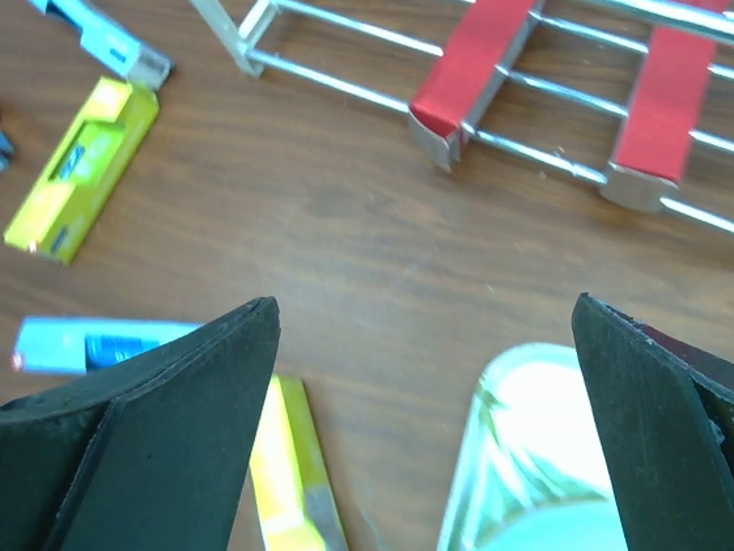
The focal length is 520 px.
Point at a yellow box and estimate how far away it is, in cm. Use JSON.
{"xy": [56, 216], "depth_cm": 41.2}
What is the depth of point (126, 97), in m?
0.436
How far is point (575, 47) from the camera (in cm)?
42.7
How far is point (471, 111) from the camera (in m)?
0.340
